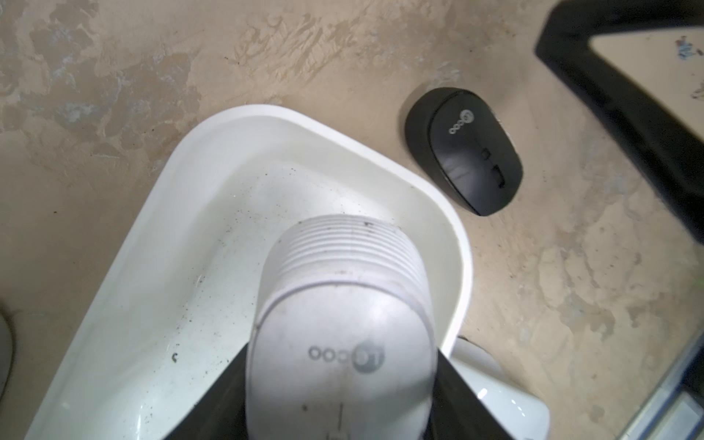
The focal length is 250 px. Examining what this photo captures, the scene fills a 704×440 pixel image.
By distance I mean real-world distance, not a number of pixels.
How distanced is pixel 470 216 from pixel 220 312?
0.632ft

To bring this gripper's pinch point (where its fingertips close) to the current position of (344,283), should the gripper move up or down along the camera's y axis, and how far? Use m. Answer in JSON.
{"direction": "up", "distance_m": 0.034}

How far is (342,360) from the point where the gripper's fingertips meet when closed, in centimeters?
3.7

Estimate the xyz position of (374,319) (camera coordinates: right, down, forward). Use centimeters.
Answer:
(0.9, 2.5, 6.2)

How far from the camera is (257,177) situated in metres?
0.174

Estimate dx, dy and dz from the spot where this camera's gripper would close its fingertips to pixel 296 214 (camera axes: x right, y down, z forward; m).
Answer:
(-0.032, -0.050, 0.080)

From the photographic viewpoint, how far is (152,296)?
166mm

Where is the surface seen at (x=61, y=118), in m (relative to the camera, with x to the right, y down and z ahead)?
(-0.190, -0.061, 0.167)

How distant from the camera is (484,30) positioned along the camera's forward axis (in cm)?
19.4

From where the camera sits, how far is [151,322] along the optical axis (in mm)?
166

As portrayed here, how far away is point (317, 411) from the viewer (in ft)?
0.204

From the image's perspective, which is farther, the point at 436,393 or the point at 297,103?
the point at 297,103

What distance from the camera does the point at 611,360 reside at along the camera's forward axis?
0.631ft

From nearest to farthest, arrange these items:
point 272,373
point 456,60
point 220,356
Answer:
point 272,373
point 220,356
point 456,60

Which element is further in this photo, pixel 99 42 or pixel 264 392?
pixel 99 42

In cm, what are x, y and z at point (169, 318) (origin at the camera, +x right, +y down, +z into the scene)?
(-11.6, 6.6, 16.6)

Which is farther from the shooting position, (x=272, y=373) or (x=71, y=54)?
(x=71, y=54)

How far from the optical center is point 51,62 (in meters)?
0.168

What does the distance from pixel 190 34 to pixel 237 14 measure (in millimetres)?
36

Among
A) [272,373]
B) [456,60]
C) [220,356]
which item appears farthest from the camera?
[456,60]

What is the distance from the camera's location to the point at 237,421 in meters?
0.072

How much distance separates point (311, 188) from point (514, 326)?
7.18 inches

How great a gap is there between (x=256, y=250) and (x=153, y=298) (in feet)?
0.242

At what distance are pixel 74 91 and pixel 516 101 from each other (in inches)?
12.69

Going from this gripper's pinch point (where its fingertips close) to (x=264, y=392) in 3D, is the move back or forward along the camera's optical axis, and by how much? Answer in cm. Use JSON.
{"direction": "back", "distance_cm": 3.1}

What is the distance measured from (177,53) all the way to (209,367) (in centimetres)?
20.7

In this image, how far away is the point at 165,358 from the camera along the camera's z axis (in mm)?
165
